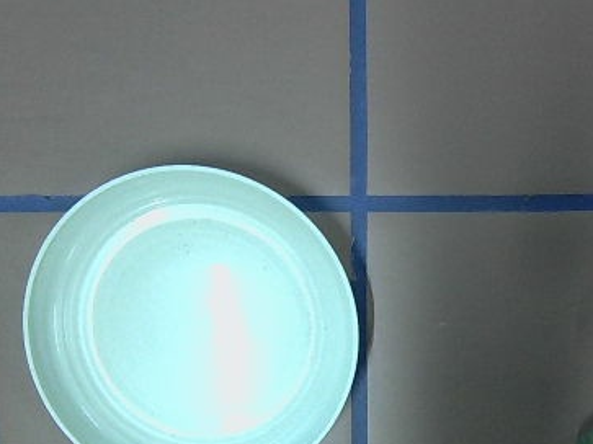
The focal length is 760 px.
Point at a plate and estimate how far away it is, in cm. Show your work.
Position in the image: (191, 325)
Endpoints: (22, 329), (358, 329)
Span in pixels = 358 - 22 = 336 px
Actual span: about 19.9 cm
Distance = focal length * actual span / span in pixels = 760 * 19.9 / 336 = 45.0 cm
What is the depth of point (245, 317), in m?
0.464
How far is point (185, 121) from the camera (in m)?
0.449
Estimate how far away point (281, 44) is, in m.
0.440
